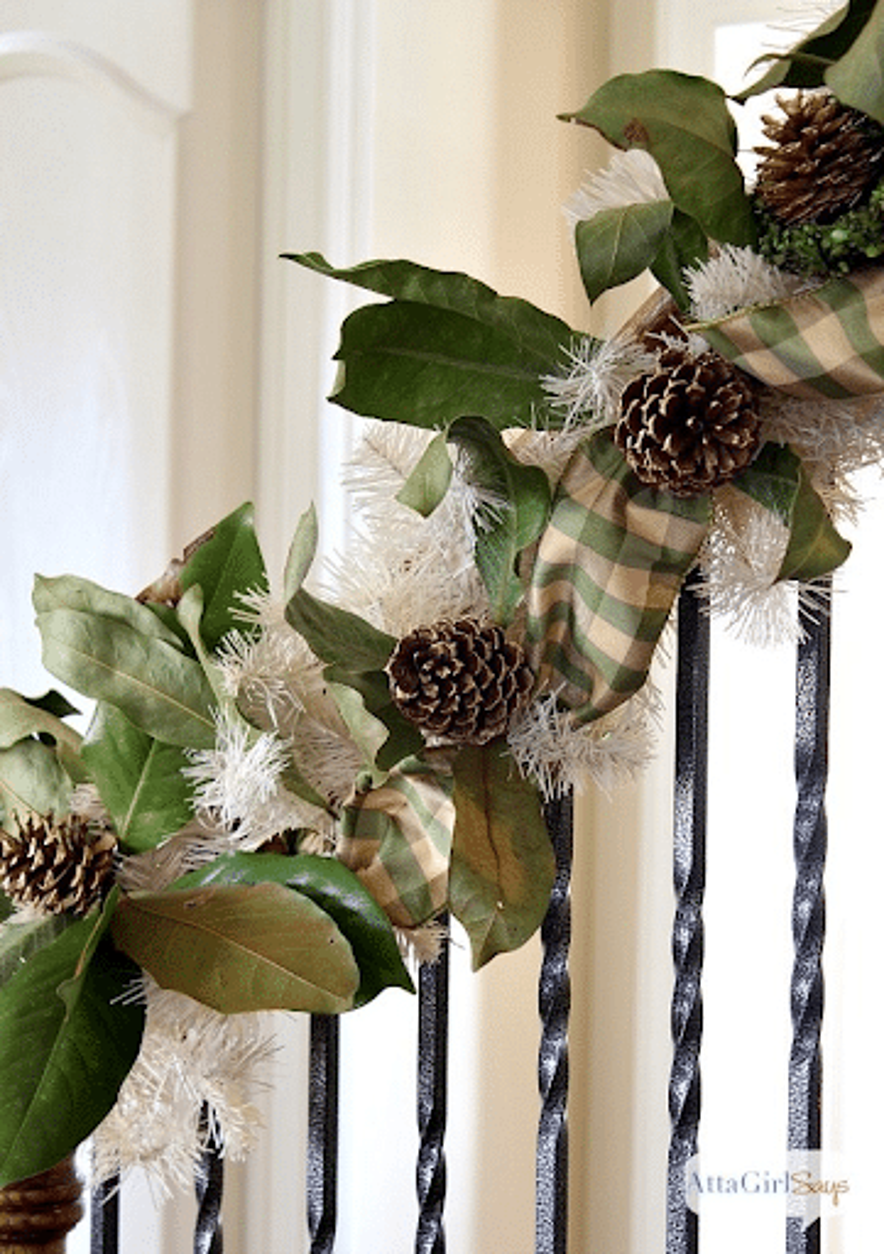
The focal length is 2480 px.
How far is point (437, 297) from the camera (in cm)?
116.0
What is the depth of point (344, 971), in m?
1.186
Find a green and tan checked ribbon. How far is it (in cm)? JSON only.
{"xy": [608, 579], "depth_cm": 115.5}
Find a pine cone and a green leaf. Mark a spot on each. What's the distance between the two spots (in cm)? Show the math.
Pine cone: at (689, 424), depth ≈ 112.3 cm
Green leaf: at (442, 349), depth ≈ 116.9 cm
Gap across the image ≈ 11.9 cm
Depth gap = 116.9 − 112.3 = 4.6 cm
Straight-line distance = √(gap across the image² + depth gap²) = √(11.9² + 4.6²) = 12.8 cm
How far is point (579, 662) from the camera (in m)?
1.177
